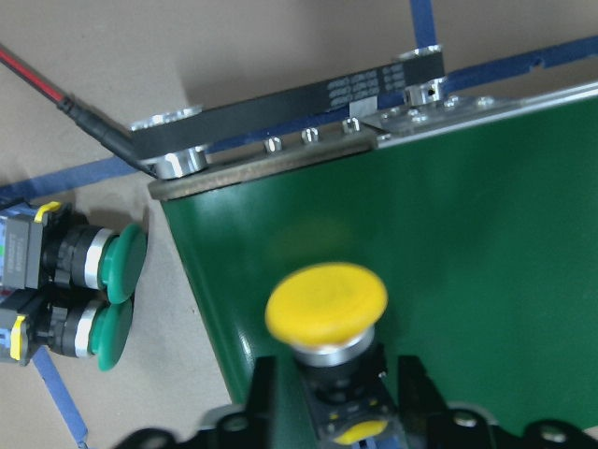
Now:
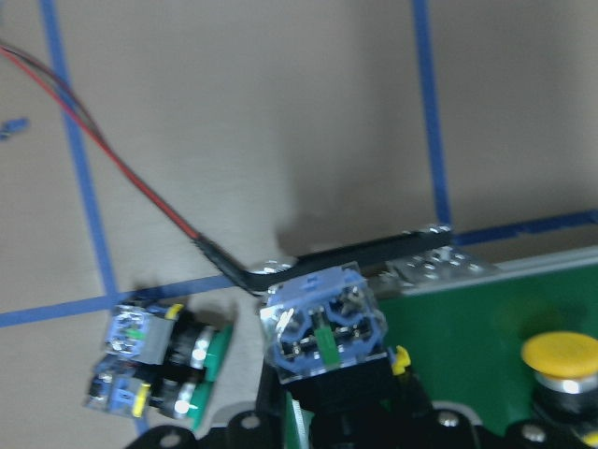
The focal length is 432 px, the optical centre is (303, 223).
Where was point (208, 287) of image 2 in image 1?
[100, 176]
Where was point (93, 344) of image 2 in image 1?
out of view
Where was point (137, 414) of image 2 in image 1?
[16, 356]
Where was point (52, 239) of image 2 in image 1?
out of view
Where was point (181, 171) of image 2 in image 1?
out of view
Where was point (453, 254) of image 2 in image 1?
[447, 95]
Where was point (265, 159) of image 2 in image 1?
out of view
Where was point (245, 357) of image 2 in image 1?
[168, 268]
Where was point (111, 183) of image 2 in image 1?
out of view
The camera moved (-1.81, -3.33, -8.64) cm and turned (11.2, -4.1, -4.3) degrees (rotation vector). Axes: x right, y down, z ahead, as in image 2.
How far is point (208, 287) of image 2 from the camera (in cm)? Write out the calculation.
Same point in image 1: (100, 176)
Lens distortion: small
Corrected for the turn = (100, 176) rotated by (-11.2, 4.1, 4.3) degrees = (138, 247)
Parallax in x = 138 - 208 = -70 px
Pixels from centre = 138 - 303 = -165 px
Depth = (focal length · move right - pixels from centre · move ahead) / parallax = (432 · (-1.81) - (-165) · (-8.64)) / (-70) = (-781.92 - 1425.6) / (-70) = -2207.52 / (-70) = 31.5 cm
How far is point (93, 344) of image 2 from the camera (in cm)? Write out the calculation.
Same point in image 1: out of view, so can't triangulate
Depth by eye ≈ 31.7 cm
